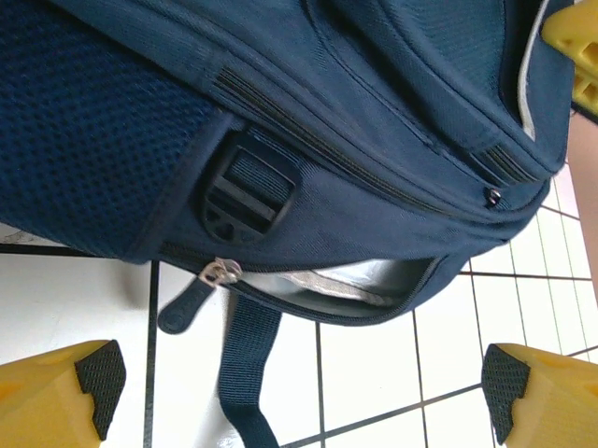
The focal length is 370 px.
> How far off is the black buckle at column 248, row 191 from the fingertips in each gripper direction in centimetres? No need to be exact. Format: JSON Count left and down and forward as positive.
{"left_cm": 1, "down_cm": -4, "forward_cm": 2}
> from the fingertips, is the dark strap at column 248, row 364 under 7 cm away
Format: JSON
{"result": false}
